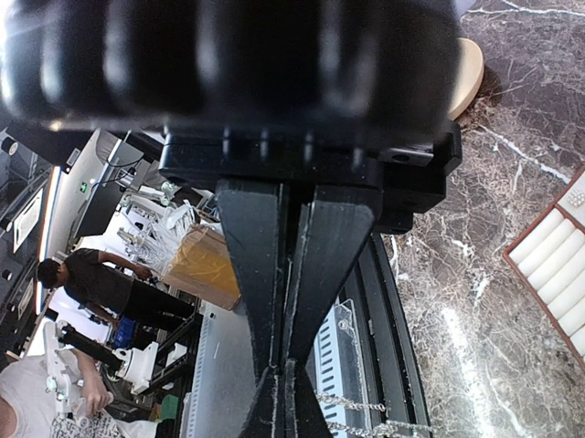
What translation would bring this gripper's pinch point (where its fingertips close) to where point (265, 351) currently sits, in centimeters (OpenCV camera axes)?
(-0.6, -0.9, 0.1)

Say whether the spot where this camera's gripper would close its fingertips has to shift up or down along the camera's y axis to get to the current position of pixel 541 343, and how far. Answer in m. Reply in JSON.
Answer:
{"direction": "down", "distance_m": 0.038}

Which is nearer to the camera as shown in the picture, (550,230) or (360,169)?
(360,169)

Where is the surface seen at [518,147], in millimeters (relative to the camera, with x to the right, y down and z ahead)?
(237, -73, 249)

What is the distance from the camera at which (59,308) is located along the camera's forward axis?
3029 mm

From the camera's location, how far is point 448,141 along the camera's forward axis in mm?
87

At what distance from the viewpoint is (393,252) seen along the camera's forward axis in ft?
1.117

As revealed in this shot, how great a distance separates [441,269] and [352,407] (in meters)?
0.158

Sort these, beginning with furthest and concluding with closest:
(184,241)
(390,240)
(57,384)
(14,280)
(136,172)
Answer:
(14,280) > (136,172) > (57,384) > (184,241) > (390,240)

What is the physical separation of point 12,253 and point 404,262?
5.278 m

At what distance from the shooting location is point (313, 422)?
0.062 metres

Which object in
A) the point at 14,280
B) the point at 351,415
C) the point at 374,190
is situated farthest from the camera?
the point at 14,280

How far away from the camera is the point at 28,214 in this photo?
12.192 ft

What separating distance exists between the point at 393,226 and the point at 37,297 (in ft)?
17.343

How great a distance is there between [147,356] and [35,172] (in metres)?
4.639

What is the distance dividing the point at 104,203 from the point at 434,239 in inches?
35.16

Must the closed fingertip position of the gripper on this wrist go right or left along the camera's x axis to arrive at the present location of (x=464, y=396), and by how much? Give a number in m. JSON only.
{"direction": "right", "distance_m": 0.141}

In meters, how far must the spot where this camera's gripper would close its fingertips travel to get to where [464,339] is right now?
0.200

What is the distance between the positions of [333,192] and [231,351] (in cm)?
51.9

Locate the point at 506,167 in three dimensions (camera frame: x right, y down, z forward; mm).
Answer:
(222, -52, 255)

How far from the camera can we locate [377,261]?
35.6 centimetres

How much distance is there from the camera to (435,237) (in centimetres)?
29.9

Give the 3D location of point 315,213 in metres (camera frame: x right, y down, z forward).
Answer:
(0.009, -0.002, 0.086)

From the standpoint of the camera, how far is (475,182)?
0.283m

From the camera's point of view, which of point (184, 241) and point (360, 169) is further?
point (184, 241)

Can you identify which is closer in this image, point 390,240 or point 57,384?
point 390,240

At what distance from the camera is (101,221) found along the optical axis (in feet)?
2.863
